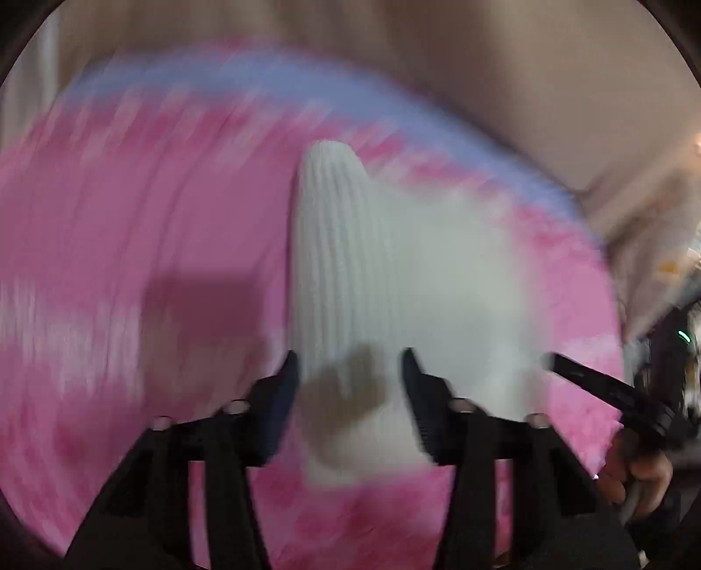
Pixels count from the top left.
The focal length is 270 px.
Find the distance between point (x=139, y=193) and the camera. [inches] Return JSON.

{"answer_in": 6.8}

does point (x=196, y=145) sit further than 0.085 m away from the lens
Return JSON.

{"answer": true}

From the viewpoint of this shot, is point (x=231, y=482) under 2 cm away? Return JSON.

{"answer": false}

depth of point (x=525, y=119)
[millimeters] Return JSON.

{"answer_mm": 359}

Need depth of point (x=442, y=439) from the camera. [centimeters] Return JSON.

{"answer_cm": 6.6}

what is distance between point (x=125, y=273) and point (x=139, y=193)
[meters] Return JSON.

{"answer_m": 0.077}

